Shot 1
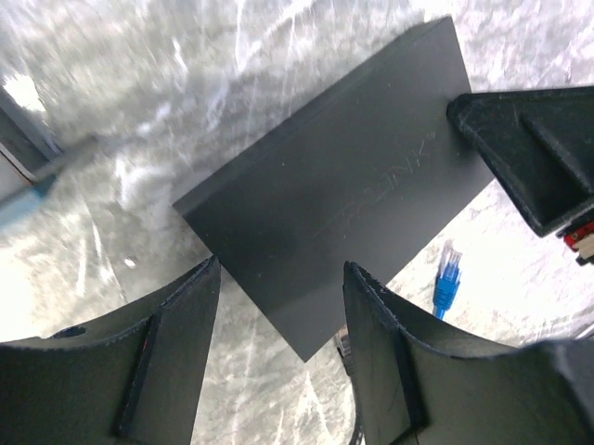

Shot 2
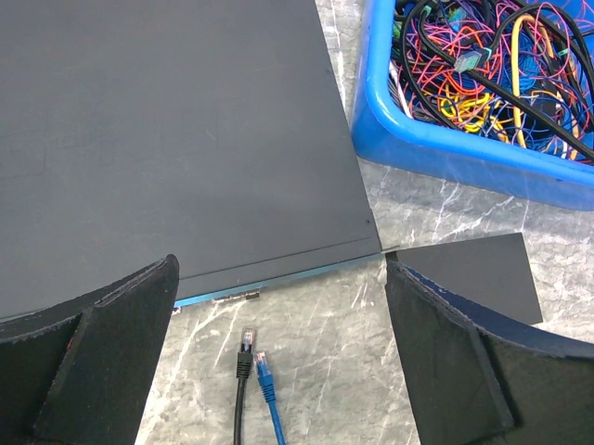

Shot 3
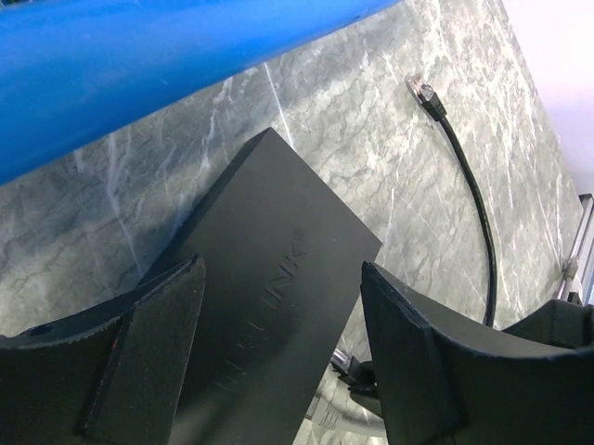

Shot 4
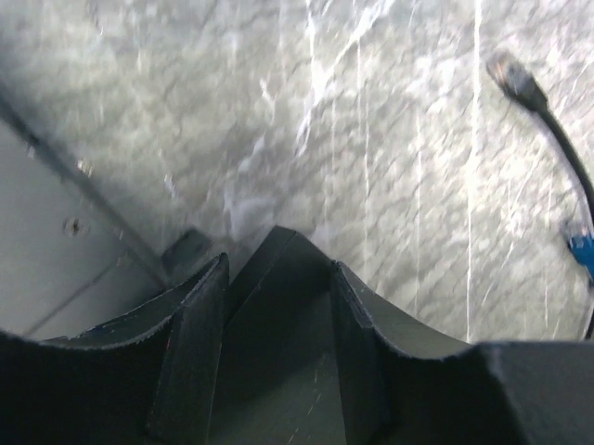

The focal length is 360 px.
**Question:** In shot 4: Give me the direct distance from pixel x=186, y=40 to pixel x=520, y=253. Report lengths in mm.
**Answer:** 234

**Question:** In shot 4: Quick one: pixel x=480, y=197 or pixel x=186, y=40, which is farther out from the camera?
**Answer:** pixel x=480, y=197

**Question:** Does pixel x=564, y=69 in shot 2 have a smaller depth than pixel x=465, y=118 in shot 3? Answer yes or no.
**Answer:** No

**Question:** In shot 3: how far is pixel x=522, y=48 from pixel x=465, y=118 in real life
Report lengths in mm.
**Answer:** 215

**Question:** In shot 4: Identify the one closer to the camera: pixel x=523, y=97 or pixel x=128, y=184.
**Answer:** pixel x=128, y=184

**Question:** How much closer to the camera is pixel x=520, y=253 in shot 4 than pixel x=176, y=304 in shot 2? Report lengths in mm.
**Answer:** 47

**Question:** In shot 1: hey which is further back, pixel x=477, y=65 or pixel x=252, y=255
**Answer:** pixel x=477, y=65

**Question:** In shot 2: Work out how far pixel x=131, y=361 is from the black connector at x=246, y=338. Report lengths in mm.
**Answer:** 232

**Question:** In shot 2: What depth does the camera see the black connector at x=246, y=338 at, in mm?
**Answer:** 332

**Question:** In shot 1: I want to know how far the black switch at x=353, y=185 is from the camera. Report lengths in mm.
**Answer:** 170

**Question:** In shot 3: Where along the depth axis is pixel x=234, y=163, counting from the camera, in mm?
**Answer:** 185

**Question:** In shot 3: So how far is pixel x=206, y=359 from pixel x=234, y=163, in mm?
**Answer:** 94

